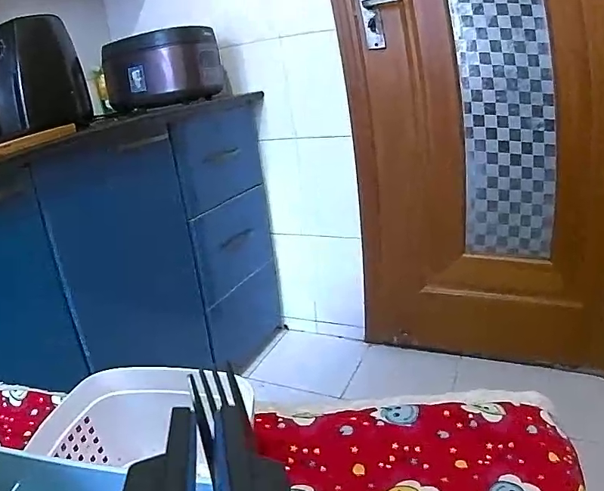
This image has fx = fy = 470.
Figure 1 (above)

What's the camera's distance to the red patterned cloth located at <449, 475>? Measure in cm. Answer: 28.1 centimeters
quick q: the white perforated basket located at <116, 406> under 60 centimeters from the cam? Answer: yes
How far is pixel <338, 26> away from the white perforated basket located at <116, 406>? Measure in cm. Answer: 110.9 centimeters
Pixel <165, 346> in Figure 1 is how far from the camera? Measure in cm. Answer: 101.6 centimeters
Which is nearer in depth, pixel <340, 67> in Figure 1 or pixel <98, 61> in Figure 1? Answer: pixel <340, 67> in Figure 1
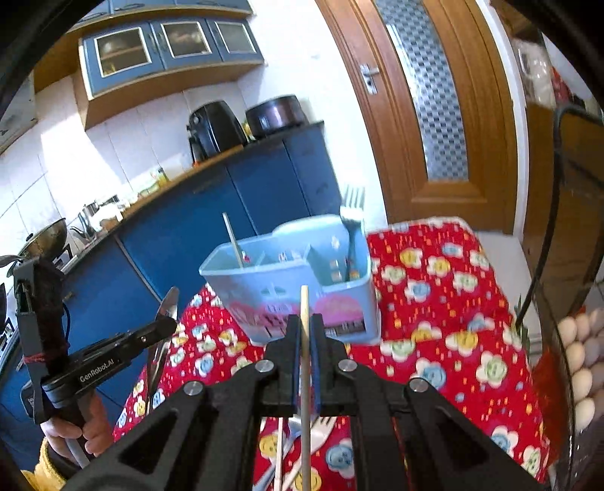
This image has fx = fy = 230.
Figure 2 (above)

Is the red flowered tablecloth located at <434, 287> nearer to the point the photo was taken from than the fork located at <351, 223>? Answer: no
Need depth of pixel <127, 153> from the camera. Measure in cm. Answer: 81.3 centimeters
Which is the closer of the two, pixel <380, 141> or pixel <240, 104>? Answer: pixel <380, 141>
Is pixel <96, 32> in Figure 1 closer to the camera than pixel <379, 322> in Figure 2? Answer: no
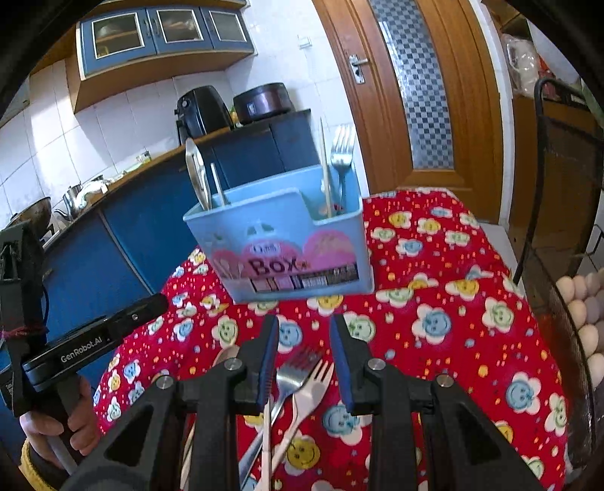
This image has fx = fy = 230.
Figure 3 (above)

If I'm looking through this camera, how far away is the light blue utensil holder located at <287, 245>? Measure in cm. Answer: 22.3 centimeters
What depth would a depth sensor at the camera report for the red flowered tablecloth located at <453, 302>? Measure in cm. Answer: 19.0 centimeters
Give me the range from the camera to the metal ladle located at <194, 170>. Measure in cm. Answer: 25.9 centimeters
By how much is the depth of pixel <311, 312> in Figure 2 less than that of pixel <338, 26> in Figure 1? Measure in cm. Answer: 88.9 centimeters
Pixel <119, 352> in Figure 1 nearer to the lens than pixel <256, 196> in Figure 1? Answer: yes
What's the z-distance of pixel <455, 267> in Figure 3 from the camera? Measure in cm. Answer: 23.5 centimeters
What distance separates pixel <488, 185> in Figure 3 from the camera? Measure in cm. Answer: 95.4 centimeters
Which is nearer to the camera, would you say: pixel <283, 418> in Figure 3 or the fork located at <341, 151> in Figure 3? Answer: pixel <283, 418> in Figure 3
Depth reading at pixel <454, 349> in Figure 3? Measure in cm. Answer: 15.8 centimeters
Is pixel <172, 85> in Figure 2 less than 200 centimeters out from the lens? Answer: yes
